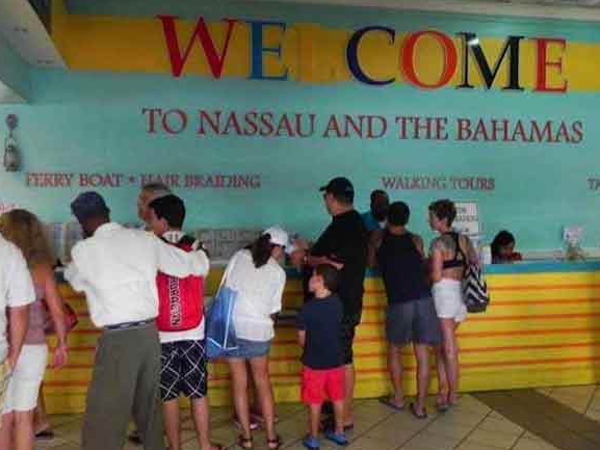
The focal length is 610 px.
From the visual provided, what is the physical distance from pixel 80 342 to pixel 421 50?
438 centimetres

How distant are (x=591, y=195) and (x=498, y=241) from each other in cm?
165

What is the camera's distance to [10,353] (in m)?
2.66

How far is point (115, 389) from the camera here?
2.84 metres

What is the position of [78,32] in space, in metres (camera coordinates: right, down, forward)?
(-2.04, -1.77, 5.57)

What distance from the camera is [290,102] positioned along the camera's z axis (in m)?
6.10

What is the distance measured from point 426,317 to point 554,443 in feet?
3.57

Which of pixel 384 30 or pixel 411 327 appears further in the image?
pixel 384 30

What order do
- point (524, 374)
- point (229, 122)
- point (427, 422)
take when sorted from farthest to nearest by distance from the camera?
point (229, 122)
point (524, 374)
point (427, 422)

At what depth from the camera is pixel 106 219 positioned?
2962mm

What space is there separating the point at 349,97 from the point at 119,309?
13.3 ft

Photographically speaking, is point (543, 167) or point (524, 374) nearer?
point (524, 374)

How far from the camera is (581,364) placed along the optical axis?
511cm

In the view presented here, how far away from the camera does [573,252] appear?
6683 millimetres

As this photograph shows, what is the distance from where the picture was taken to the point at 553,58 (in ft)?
22.1

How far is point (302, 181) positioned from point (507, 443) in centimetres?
317

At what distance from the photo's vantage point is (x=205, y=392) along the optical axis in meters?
3.41

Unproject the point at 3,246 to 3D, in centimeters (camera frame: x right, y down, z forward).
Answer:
(-126, 9, 257)

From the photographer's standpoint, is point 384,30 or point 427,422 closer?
point 427,422

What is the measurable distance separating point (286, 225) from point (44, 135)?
95.6 inches

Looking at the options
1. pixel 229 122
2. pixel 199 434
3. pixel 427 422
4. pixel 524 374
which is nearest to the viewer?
pixel 199 434

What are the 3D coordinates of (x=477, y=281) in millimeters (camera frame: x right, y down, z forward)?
(1237, 391, 4296)

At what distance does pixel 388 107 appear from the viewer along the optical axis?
6.32 m
